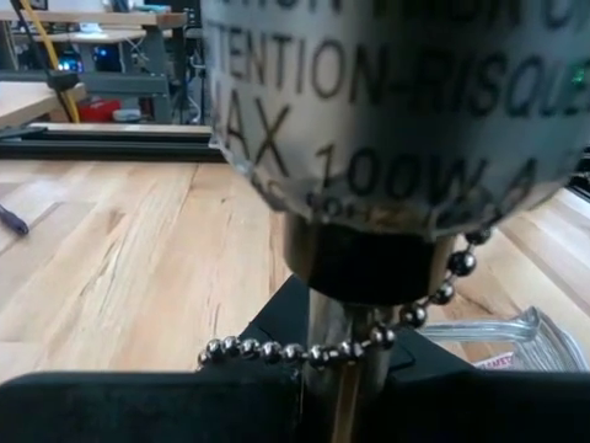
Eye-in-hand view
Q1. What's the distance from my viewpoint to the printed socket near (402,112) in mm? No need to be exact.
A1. Close to 46 mm.

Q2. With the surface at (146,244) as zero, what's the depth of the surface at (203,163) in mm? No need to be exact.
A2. Looks like 148 mm.

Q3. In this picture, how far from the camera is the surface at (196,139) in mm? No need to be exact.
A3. Roughly 483 mm from the viewpoint.

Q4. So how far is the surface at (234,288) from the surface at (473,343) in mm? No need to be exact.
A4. Around 147 mm.

